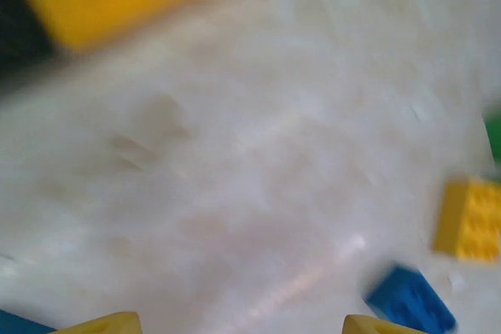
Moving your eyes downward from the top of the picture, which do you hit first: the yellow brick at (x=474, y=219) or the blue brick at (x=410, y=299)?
the yellow brick
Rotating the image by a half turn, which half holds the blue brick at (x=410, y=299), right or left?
left
